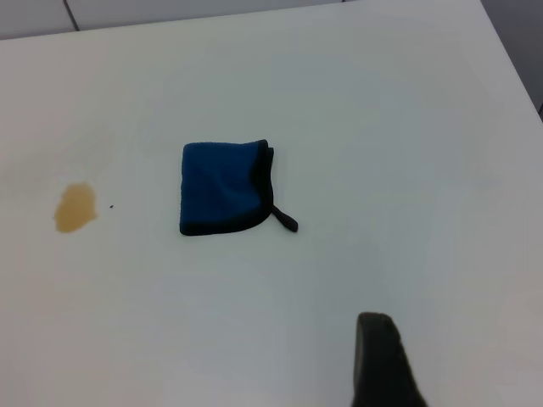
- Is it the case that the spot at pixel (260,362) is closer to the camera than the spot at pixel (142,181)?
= yes
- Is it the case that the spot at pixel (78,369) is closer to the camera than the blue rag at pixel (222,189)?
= yes
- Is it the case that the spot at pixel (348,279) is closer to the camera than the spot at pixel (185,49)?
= yes
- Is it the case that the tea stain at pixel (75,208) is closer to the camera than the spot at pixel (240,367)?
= no
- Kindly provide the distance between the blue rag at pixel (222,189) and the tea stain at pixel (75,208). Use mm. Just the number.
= 174
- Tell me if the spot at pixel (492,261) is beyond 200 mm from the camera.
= yes
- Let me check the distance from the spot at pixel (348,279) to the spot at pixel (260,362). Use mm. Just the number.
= 122
